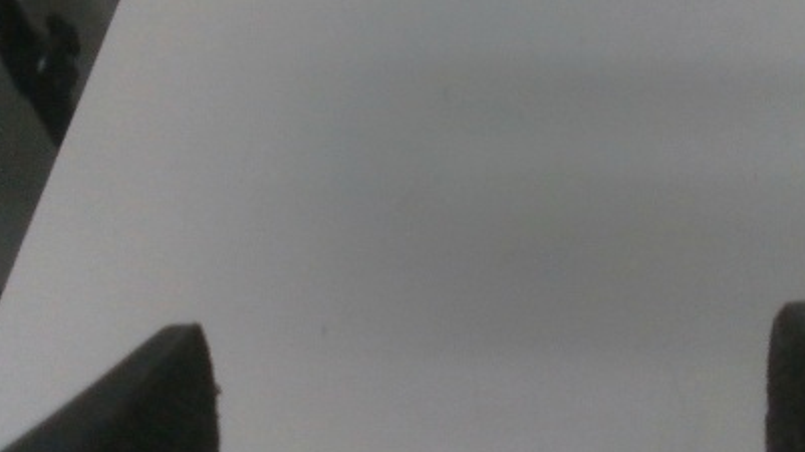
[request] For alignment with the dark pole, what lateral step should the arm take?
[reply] To be in line with the dark pole, the fingertips should slide 9 inches left.
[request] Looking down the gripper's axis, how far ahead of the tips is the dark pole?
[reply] The dark pole lies ahead of the gripper tips, along the gripper axis, by 15 inches.
